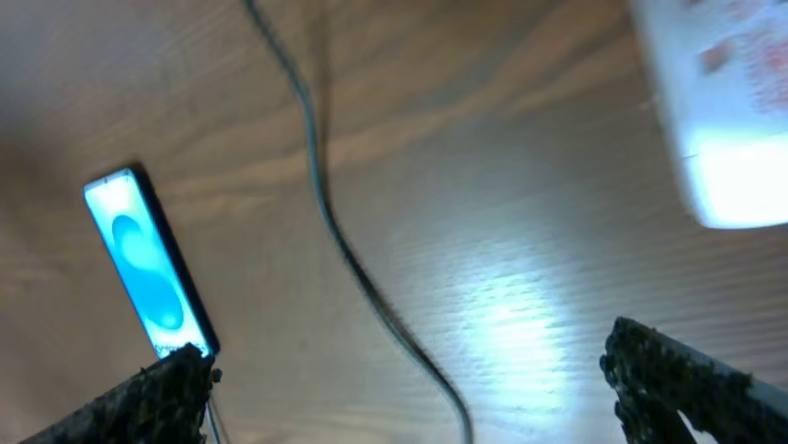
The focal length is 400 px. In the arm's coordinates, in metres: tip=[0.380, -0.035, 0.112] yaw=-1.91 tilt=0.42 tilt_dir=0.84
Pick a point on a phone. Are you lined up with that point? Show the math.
Phone: at (124, 205)
Spot straight below the gripper: (483, 230)
Gap right in the picture: about -0.263 m
Gap up in the picture: about -0.010 m, after correcting for the viewing angle (in raw pixels, the point is above the landing spot)
Picture right, in the arm's axes = (cos(yaw), sin(yaw)) = (cos(-1.91), sin(-1.91)) = (-0.333, -0.943)
Picture up, in the arm's axes = (-sin(yaw), cos(yaw)) = (0.943, -0.333)
Move = gap right * picture right + gap up * picture up = -0.263 * (-0.333, -0.943) + (-0.010) * (0.943, -0.333) = (0.078, 0.251) m
Goal = tip + move = (0.380, -0.035) + (0.078, 0.251) = (0.458, 0.216) m
Distance to move = sqrt(0.078^2 + 0.251^2) = 0.263 m
Lined up (within 0.02 m)? 0.263 >= 0.02, so no
